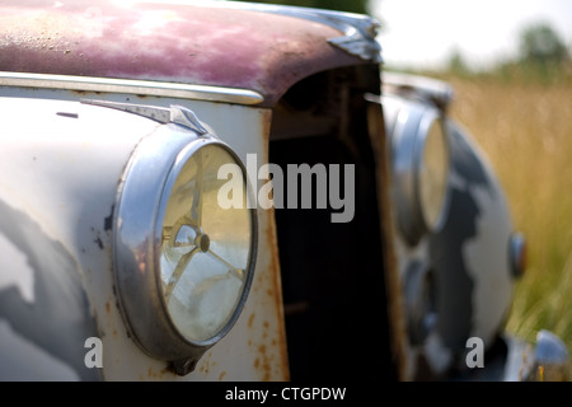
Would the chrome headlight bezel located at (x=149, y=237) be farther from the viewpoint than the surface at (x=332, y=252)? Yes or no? No
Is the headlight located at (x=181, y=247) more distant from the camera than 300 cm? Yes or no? No
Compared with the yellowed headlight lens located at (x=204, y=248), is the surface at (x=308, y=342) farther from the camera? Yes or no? Yes
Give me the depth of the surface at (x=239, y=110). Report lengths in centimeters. The surface at (x=239, y=110) sits about 131.7 cm away.
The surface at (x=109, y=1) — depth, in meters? Roughly 1.463 m.
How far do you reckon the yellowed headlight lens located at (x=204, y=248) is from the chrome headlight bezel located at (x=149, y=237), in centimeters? Approximately 9.1 cm.
